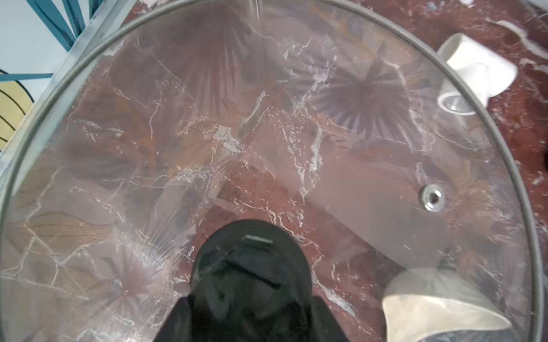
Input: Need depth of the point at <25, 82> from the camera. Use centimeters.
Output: 25.1 centimeters
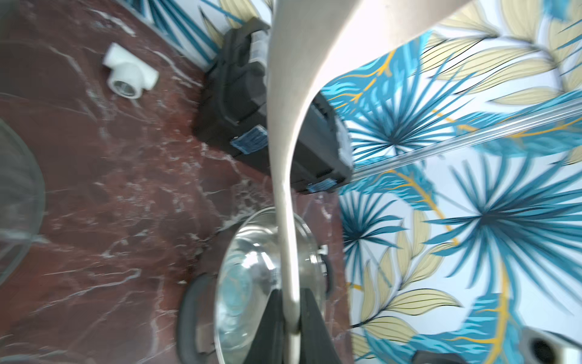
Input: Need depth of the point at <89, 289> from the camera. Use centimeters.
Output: 24.2 centimeters
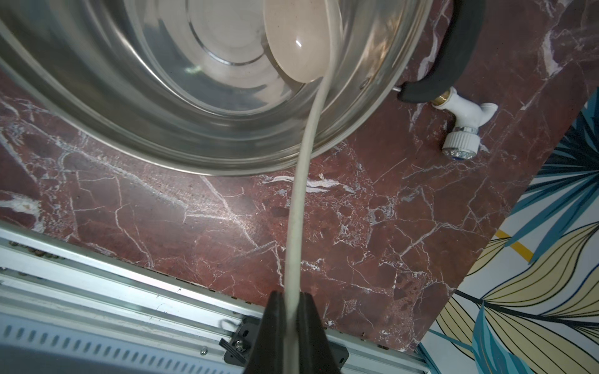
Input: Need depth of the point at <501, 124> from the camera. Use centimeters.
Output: 32.5 centimeters
